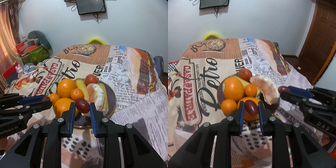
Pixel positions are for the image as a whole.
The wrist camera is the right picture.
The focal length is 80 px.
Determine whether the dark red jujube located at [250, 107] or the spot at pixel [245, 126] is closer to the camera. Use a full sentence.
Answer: Measured from the camera, the closer of the dark red jujube located at [250, 107] and the spot at pixel [245, 126] is the dark red jujube located at [250, 107].
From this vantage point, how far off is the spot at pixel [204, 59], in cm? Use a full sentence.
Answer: Relative to the camera, the spot at pixel [204, 59] sits at a depth of 32.4 cm.
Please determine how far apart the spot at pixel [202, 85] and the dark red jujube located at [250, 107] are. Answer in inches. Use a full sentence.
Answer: From the spot at pixel [202, 85] to the dark red jujube located at [250, 107] it is 8.5 in.
